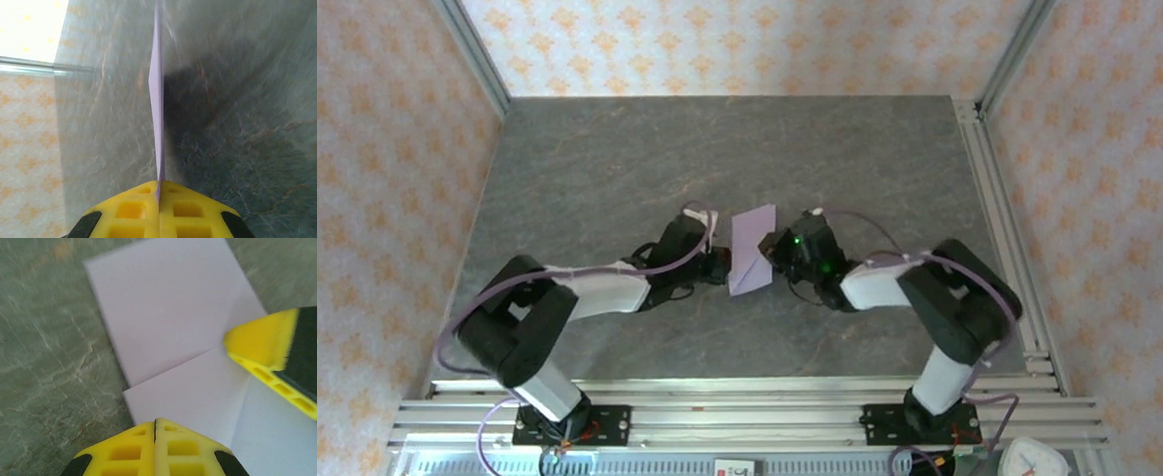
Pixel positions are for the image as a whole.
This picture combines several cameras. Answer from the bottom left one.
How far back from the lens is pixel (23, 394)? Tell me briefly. 0.107 m, roughly.
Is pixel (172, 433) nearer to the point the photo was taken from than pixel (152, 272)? Yes.
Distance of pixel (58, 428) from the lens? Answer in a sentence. The camera is 0.111 m from pixel (58, 428).
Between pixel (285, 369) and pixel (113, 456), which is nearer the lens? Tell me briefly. Looks like pixel (113, 456).
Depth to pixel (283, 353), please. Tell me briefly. Somewhere near 0.093 m.
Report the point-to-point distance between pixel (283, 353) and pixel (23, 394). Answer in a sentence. I'd say 0.138 m.
